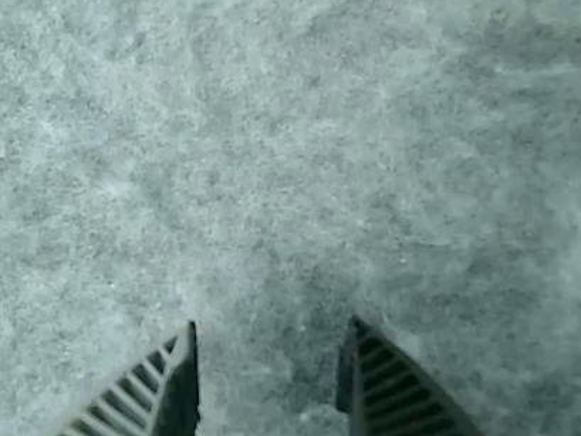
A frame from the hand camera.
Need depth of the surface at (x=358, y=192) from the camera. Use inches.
around 5.9 in
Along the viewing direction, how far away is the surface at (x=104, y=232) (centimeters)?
around 16.0 cm
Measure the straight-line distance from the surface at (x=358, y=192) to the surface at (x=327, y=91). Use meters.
around 0.027 m
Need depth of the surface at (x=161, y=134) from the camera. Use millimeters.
around 164 mm
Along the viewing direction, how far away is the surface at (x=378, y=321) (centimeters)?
around 14.2 cm
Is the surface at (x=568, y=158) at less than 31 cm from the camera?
yes
